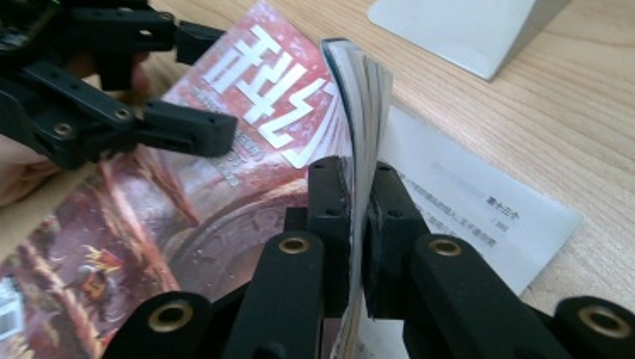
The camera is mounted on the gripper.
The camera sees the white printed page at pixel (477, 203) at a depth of 15.1 centimetres.
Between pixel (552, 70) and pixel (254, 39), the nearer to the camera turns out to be pixel (552, 70).
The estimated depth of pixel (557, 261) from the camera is 13.4 centimetres.
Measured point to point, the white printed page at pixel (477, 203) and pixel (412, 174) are 2.9 centimetres apart.
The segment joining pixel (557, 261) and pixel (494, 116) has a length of 6.6 centimetres.
